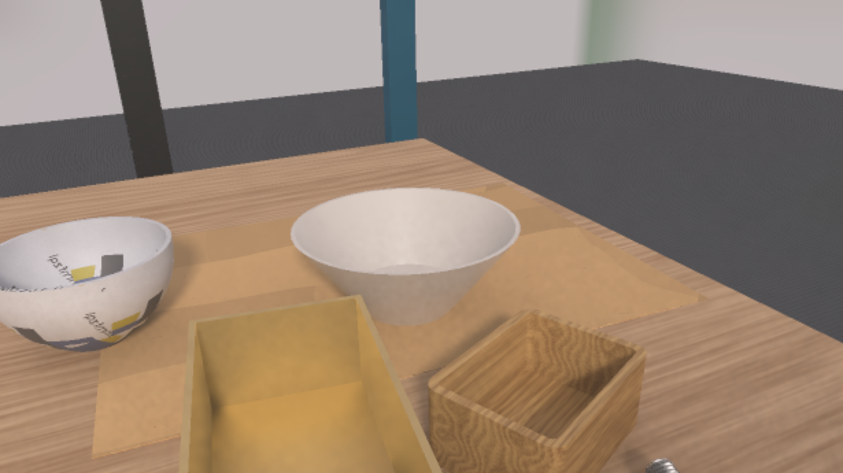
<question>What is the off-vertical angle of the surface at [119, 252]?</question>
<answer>20°.</answer>
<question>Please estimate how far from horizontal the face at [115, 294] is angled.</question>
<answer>83°.</answer>
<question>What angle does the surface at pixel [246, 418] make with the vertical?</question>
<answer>90°.</answer>
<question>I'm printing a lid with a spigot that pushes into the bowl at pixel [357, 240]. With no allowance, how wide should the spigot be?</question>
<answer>0.111 metres.</answer>
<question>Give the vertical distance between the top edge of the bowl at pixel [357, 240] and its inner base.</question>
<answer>0.036 metres.</answer>
